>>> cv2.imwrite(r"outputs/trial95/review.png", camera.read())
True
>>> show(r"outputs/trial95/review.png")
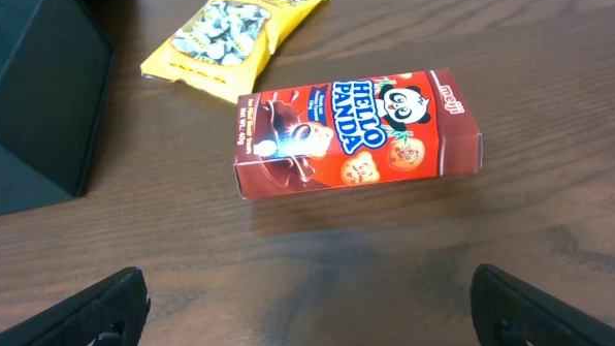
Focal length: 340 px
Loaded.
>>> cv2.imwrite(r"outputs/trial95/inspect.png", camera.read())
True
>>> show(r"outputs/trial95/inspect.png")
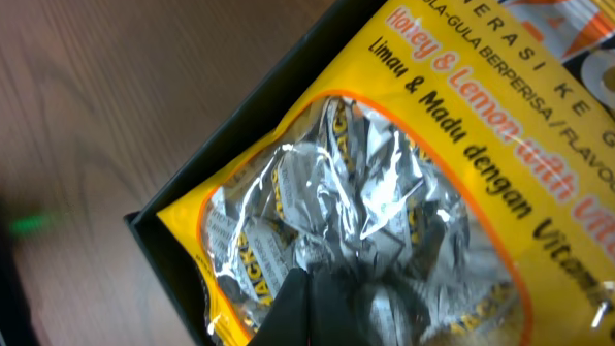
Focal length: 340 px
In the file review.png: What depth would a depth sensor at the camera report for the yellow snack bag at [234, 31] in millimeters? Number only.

289

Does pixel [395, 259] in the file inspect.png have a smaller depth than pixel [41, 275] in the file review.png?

yep

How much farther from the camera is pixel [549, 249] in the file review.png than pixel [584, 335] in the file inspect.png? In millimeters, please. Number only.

120

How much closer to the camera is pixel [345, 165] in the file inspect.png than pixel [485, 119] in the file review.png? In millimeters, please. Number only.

150

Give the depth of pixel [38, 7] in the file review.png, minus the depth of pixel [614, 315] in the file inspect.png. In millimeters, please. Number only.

174

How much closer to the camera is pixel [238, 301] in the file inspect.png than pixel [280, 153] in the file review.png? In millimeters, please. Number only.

88

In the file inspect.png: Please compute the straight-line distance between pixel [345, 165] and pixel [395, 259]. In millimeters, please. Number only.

27

